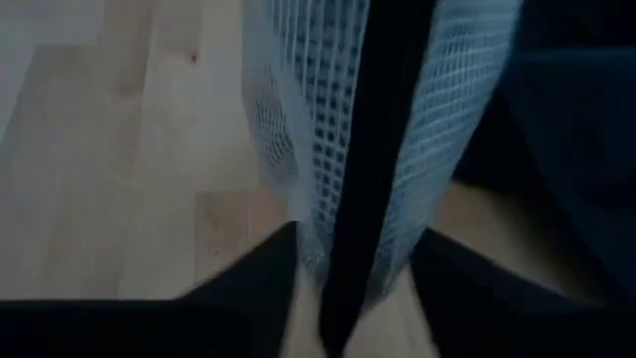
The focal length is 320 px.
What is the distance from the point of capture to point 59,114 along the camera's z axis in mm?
237

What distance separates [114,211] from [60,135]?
0.076 m

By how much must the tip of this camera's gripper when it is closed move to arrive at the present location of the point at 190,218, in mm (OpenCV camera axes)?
(-99, 7, 107)

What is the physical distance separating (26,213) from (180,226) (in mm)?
94

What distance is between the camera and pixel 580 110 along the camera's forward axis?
202 millimetres

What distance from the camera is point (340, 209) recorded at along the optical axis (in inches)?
2.81

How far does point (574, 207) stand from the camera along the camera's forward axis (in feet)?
0.685

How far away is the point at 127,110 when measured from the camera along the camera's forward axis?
24.7cm

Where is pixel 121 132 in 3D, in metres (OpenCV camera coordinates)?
(-0.149, -0.035, 0.238)

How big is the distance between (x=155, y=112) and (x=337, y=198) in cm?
23.1

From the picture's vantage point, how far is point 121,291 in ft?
0.622

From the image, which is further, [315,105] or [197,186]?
[197,186]

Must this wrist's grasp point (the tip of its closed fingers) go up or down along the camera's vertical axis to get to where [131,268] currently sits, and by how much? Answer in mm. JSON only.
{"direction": "down", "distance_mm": 35}

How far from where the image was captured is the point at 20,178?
0.211 m

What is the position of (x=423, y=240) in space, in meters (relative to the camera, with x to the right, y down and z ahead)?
(0.028, 0.016, 0.088)

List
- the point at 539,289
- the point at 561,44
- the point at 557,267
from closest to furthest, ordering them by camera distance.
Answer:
1. the point at 539,289
2. the point at 557,267
3. the point at 561,44

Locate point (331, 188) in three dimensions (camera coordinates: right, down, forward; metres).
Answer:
(0.002, 0.002, 0.070)

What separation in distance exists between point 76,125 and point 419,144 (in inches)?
10.44

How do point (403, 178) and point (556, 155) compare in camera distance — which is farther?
point (556, 155)

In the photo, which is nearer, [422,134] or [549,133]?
[422,134]

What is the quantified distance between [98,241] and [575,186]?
305 mm

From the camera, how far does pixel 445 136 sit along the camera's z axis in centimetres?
6.9

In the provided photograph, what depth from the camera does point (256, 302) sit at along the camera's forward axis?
6.1 cm

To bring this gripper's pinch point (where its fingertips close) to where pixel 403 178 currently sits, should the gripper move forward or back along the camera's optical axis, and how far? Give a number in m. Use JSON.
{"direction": "back", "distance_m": 0.042}

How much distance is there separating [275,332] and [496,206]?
23.5 centimetres

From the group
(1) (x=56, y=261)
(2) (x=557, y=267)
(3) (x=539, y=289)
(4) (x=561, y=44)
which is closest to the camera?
(3) (x=539, y=289)

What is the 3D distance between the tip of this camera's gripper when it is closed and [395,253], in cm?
3.0
